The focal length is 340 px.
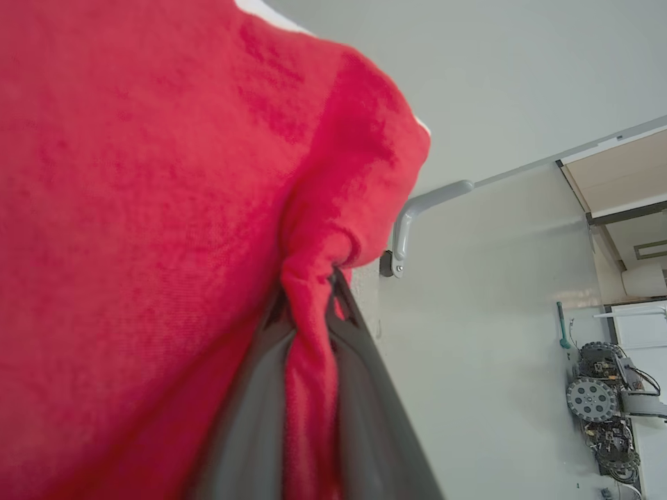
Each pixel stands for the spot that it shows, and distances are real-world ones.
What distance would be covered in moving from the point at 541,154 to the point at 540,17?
0.913 feet

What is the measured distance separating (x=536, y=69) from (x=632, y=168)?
10.850 ft

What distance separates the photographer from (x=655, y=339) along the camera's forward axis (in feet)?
8.649

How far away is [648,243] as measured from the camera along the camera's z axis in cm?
366.8

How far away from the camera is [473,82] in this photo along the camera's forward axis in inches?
22.33

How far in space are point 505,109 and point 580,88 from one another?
0.343ft

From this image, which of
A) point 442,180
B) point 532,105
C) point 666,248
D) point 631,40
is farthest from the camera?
point 666,248

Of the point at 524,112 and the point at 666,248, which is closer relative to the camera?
the point at 524,112

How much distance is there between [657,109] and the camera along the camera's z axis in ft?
1.877

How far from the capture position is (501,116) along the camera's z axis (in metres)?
0.621

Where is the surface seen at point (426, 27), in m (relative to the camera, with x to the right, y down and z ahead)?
(0.132, -0.319, 0.498)

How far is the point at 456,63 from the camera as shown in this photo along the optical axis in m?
0.542

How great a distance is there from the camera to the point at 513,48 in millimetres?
513

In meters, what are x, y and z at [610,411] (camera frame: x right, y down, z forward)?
(1.548, 0.905, 2.028)

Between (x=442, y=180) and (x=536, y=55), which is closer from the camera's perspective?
(x=536, y=55)

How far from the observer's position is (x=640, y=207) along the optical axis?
3.323m

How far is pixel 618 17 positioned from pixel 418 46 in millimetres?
250
